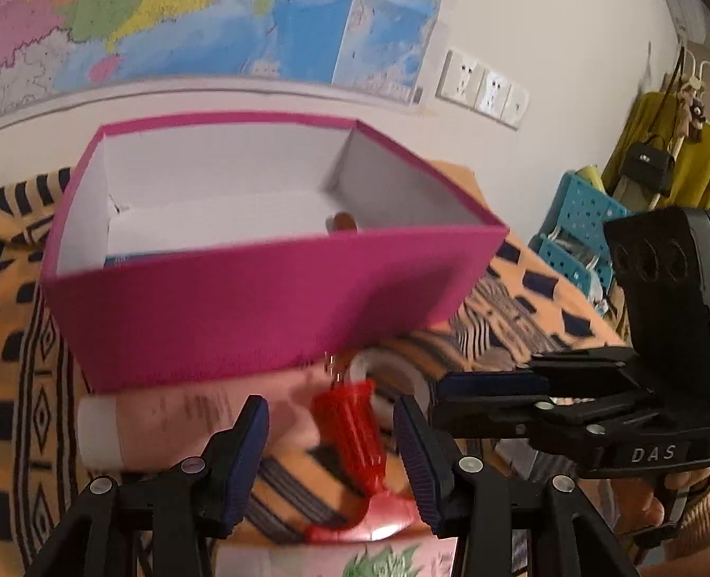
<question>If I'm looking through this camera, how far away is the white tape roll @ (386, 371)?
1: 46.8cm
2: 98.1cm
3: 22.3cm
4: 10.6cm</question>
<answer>3</answer>
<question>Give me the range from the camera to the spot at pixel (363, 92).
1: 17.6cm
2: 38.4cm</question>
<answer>2</answer>
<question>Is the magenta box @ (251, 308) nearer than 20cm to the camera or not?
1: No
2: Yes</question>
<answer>2</answer>
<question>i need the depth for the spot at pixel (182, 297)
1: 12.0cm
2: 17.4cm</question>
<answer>1</answer>
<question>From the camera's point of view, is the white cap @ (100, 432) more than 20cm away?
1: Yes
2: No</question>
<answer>2</answer>
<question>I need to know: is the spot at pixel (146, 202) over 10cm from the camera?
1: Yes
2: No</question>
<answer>1</answer>
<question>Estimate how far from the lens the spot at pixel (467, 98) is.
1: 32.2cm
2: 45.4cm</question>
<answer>2</answer>
